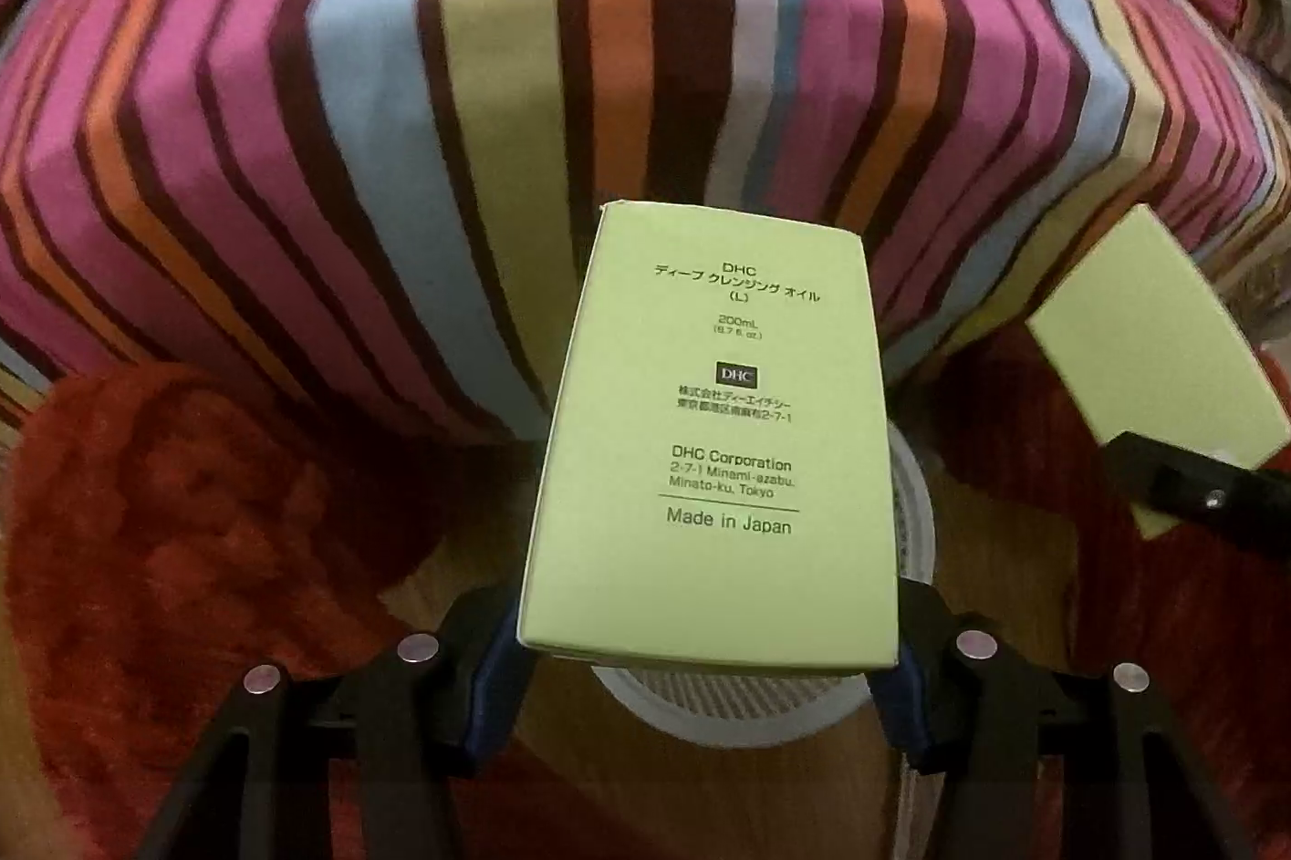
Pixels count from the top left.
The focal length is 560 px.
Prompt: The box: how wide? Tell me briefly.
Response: The box measures 5.2 cm across.

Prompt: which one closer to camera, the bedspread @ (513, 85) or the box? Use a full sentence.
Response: Comparing how far the bedspread and the box are from the camera, the nearer is the box.

